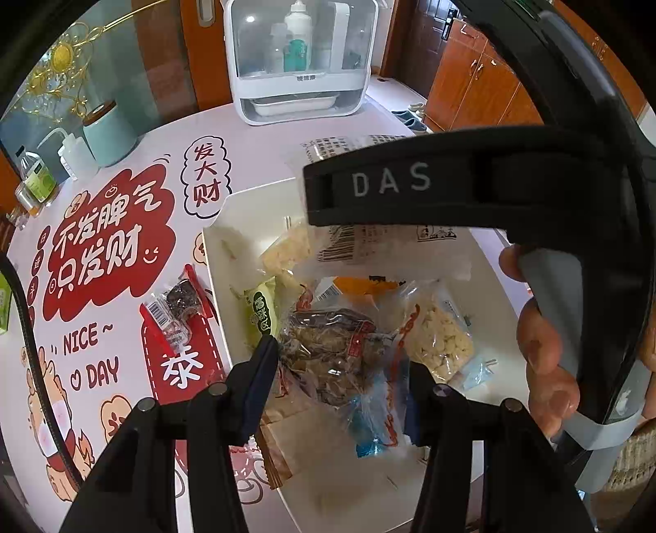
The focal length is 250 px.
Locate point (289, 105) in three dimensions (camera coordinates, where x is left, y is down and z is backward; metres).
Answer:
(0.067, -0.314, -0.378)

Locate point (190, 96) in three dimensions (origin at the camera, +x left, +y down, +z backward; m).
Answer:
(0.322, -0.432, -0.416)

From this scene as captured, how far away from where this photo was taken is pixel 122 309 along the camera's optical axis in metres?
0.242

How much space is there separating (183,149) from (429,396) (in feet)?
1.671

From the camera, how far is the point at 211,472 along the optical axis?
0.043 m

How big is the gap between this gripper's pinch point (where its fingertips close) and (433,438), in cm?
7.9

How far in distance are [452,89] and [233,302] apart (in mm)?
2034

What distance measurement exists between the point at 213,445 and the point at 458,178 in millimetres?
86

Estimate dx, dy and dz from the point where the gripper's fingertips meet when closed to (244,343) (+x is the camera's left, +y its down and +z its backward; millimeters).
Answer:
(70, 22, -75)

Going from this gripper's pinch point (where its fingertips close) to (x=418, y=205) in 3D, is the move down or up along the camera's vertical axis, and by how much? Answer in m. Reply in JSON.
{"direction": "up", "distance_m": 0.051}

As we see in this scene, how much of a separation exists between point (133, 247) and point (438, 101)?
2.129 meters

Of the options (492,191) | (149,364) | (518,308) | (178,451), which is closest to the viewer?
(492,191)

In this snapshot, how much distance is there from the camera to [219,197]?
0.324 meters

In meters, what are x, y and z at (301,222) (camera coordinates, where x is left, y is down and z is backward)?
(0.028, -0.063, -0.282)

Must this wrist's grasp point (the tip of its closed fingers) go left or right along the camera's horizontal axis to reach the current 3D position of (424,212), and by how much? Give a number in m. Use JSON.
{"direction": "right", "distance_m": 0.022}

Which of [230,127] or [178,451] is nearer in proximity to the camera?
[178,451]

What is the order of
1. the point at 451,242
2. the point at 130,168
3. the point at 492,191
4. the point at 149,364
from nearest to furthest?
the point at 492,191, the point at 451,242, the point at 149,364, the point at 130,168

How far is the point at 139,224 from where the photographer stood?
29.7cm

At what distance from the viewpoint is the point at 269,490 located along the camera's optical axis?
7.06 inches

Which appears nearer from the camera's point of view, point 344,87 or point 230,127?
point 344,87

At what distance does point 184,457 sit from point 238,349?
0.157 metres

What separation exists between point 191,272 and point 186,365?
0.110 m

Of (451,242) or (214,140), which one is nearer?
(451,242)

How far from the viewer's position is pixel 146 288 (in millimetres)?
258

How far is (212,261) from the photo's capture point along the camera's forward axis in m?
0.195

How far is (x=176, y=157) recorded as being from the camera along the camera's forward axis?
36.3cm

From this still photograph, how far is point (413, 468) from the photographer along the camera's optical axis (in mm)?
192
